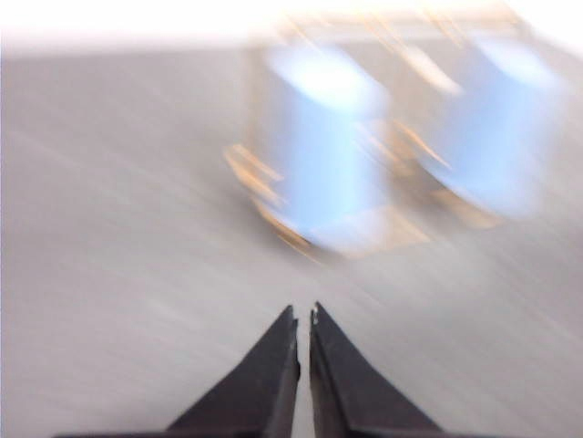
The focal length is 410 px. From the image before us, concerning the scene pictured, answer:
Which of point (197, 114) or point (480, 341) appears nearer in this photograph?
point (480, 341)

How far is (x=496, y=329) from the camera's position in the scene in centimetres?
33.2

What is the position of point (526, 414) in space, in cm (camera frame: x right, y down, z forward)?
(15.1, 13.3, 28.1)

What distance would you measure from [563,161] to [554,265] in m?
0.21

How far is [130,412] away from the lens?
0.829 ft

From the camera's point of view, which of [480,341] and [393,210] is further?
[393,210]

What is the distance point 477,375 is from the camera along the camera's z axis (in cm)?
30.0

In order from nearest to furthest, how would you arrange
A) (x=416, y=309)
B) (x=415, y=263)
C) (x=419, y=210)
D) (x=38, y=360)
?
(x=38, y=360)
(x=416, y=309)
(x=415, y=263)
(x=419, y=210)

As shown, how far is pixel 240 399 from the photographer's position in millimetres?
77

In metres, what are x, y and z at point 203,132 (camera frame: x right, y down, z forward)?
(-0.119, -0.102, 0.495)

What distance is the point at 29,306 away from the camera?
0.30 meters

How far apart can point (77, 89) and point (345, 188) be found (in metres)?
0.42

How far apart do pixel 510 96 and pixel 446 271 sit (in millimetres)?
156

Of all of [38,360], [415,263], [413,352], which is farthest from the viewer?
[415,263]

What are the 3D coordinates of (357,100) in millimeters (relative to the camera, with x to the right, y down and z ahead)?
(35, -76, 268)

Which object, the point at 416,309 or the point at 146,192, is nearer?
the point at 416,309

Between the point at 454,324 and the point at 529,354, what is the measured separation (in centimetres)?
5.8

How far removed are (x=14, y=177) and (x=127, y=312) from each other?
20.4 centimetres

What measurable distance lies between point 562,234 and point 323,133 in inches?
12.04

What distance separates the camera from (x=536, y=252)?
0.41 m

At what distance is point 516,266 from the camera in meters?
0.39

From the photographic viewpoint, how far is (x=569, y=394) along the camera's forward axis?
29.6cm

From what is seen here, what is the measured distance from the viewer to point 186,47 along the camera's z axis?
0.66m
